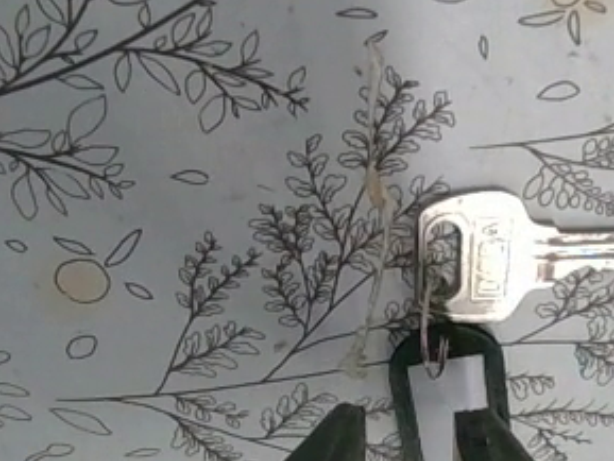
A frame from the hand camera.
1. What is the distance between the surface at (345, 107) and the key at (557, 247), measured point to point? Measure in cm.
Around 4.4 centimetres.
2. How much deeper does the surface at (553, 449) sit in the image than the key at (557, 247)? Measure in cm.
Around 2.1 centimetres.
3. Determine the distance from the surface at (134, 449) to the surface at (564, 340). Measure in cm.
Around 8.6 centimetres.
4. depth check: the surface at (447, 215) beyond the surface at (130, 449)? (Y/N)
N.
5. What depth would a depth sensor at the camera report for the surface at (583, 459)? Measure in cm.
Around 16.3 centimetres.
6. I'm trying to figure out if the surface at (134, 449) or the surface at (345, 107) is closer to the camera. Which?
The surface at (345, 107).
7. What is the true 3D distance from the surface at (553, 449) to the surface at (130, 449)? Measure in cm.
Around 8.5 centimetres.
8. Give me the depth of the surface at (564, 340). Measure in cm.
Around 15.1 centimetres.
